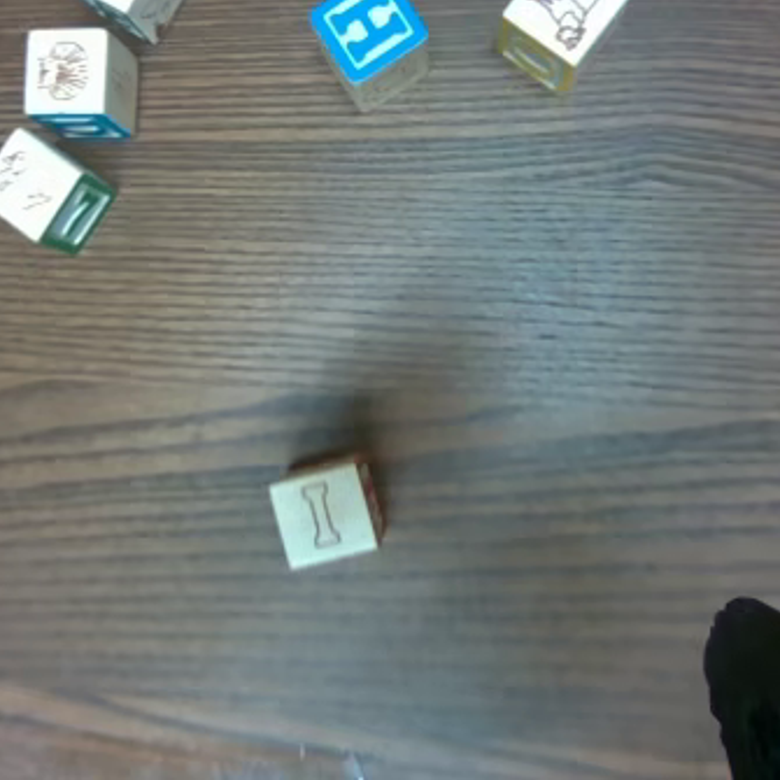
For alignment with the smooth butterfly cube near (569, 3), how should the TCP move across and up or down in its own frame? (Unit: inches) 2.7 inches right, 2.9 inches up
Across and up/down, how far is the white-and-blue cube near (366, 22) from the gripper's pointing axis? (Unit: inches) 0.2 inches right, 2.7 inches up
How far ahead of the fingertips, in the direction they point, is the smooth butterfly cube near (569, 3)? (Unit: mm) 191 millimetres
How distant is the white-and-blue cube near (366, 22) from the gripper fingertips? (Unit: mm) 207 millimetres
